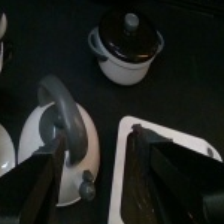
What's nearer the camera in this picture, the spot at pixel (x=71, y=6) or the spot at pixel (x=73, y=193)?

The spot at pixel (x=73, y=193)

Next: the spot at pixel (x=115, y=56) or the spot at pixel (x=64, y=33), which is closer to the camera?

The spot at pixel (x=115, y=56)

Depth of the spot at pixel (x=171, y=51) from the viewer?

57.2 cm

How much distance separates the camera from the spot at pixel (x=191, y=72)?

55.4 cm

